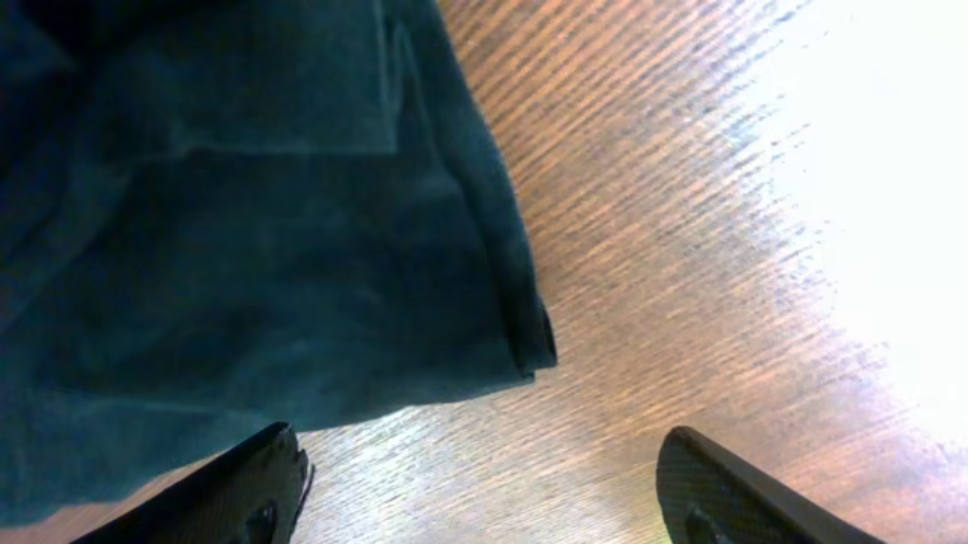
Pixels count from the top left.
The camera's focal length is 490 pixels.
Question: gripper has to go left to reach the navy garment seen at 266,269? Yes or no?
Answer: yes

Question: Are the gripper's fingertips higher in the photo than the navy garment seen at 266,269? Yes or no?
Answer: no

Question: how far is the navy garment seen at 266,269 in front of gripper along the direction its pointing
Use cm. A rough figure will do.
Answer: 4 cm

